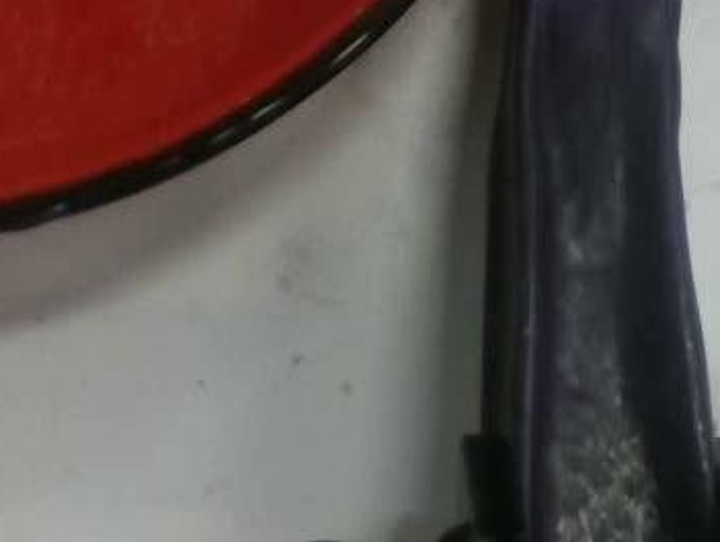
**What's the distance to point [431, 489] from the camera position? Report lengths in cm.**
21.1

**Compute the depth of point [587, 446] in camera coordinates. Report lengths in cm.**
17.4

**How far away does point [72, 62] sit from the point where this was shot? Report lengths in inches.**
9.1

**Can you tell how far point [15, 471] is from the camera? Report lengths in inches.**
8.5

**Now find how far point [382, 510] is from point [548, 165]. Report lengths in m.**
0.066

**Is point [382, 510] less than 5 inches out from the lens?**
No.

